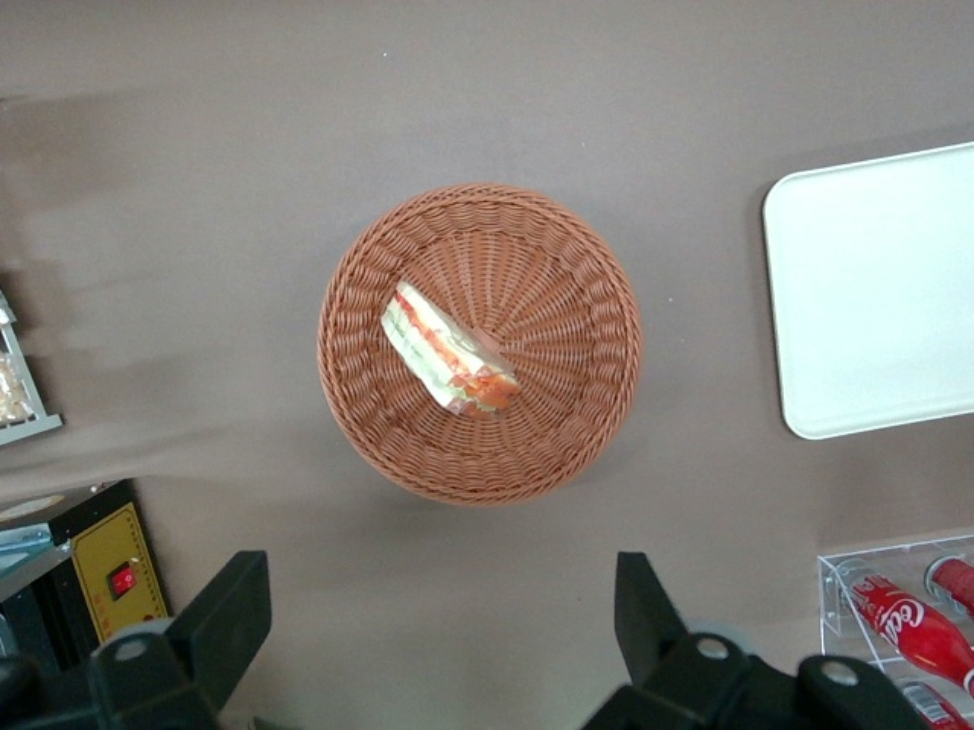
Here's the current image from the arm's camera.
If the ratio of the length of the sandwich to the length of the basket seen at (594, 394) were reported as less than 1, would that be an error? No.
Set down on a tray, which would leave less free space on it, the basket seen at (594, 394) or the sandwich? The basket.
